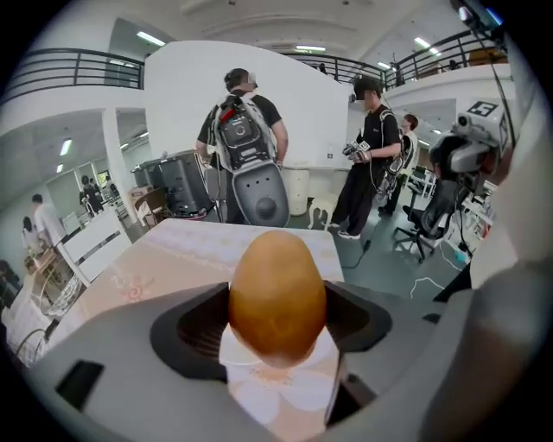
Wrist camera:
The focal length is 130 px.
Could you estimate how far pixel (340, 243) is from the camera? 145.6 cm.
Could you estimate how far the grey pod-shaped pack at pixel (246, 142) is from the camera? 73.0 cm.
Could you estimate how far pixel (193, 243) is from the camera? 36.1 cm.
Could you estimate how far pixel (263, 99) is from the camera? 67.6 cm.
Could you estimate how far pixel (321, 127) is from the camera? 179.3 cm.
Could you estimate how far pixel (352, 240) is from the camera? 148.9 cm.
